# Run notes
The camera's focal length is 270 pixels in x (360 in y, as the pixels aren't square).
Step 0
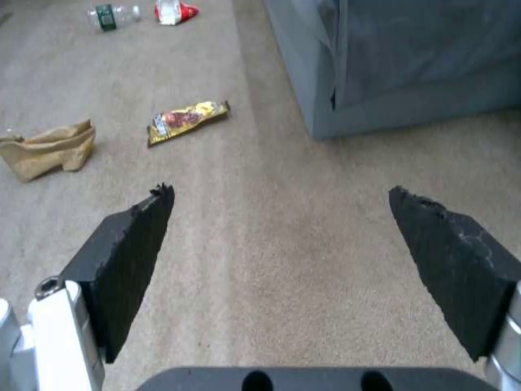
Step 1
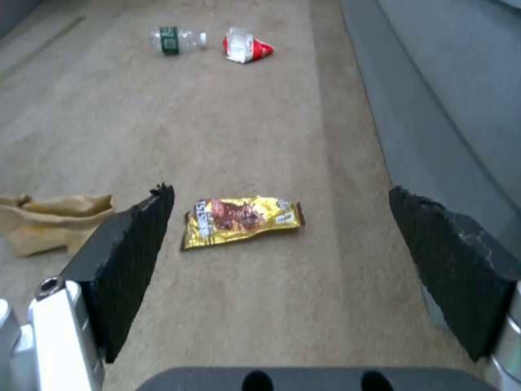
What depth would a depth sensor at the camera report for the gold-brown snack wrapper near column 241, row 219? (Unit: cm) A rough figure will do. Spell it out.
forty-five centimetres
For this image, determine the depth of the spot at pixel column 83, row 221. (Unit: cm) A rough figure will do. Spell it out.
forty-two centimetres
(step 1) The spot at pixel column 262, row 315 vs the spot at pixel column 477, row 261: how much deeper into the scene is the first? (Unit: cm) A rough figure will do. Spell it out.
twenty-nine centimetres
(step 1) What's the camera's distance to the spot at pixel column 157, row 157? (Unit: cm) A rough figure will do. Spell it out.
fifty-seven centimetres
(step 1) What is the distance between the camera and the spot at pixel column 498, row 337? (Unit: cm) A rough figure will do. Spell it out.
seven centimetres
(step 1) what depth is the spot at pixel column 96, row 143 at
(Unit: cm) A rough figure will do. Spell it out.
sixty centimetres
